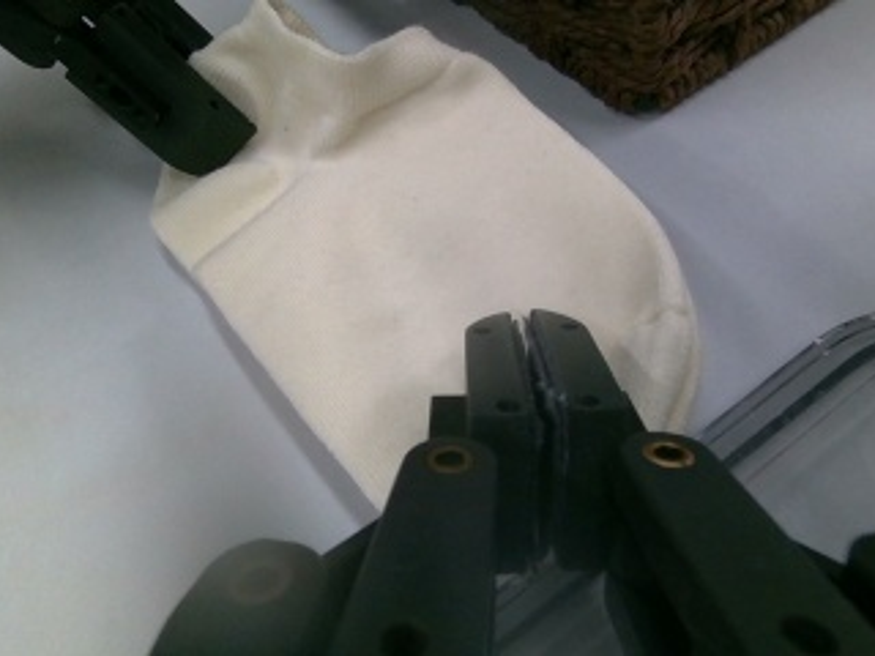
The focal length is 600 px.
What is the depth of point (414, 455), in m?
0.064
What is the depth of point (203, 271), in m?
0.139
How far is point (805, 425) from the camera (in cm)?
10.7
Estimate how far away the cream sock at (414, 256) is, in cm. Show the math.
Physical span ≈ 7.9 cm
Edges: (266, 373), (568, 137)
Span in the image = √((568 − 266)² + (373 − 137)²) = 383 px
Distance = focal length × physical span / span in the image = 600 × 7.9 / 383 = 12.4 cm
